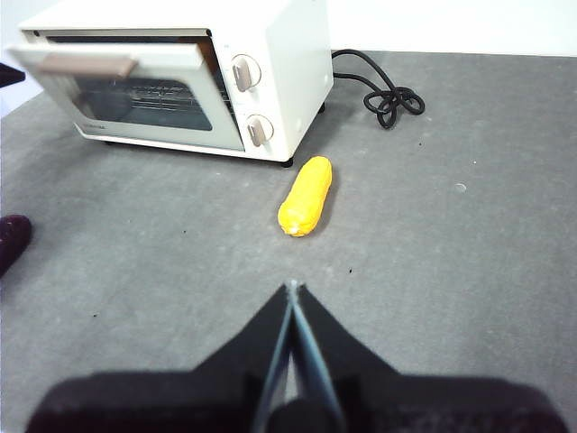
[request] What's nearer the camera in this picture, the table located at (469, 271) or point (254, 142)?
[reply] Going with the table located at (469, 271).
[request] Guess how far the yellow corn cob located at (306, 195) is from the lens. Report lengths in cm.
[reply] About 46.6 cm.
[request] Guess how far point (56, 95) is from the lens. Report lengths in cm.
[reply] Close to 59.6 cm.
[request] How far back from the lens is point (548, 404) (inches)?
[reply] 2.2 in from the camera.
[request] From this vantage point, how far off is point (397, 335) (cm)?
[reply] Looks like 37.1 cm.
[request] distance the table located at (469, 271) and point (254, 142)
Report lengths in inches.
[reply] Around 11.4 in.
